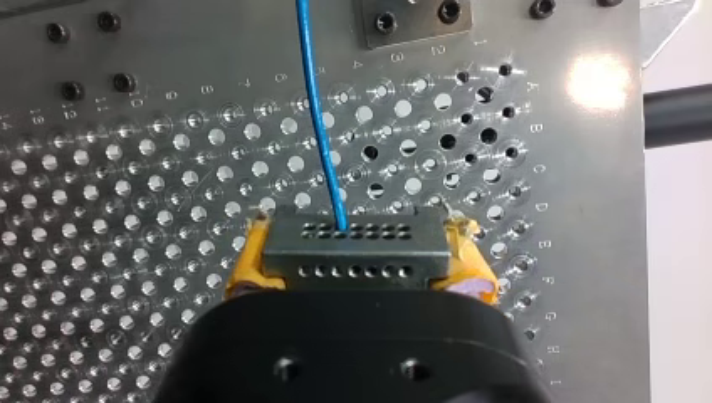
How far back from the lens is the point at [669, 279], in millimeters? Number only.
304
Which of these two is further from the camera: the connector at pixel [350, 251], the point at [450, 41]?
point at [450, 41]
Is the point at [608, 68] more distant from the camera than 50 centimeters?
no
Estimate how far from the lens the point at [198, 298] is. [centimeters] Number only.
29.3
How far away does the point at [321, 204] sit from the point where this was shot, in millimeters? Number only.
278
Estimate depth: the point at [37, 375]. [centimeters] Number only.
31.6
